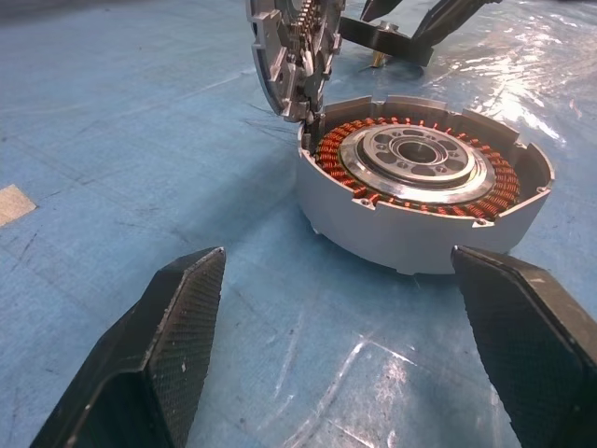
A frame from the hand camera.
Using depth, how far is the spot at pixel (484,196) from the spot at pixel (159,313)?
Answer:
About 11.1 cm.
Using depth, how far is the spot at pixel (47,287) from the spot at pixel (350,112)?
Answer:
About 13.5 cm.
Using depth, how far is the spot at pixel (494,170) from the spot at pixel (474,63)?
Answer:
About 22.7 cm.
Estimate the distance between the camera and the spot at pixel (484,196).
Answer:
About 12.7 cm.
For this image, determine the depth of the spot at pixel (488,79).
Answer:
About 28.7 cm.
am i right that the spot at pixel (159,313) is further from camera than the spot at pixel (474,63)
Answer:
No.
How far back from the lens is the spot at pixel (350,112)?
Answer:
About 16.6 cm.
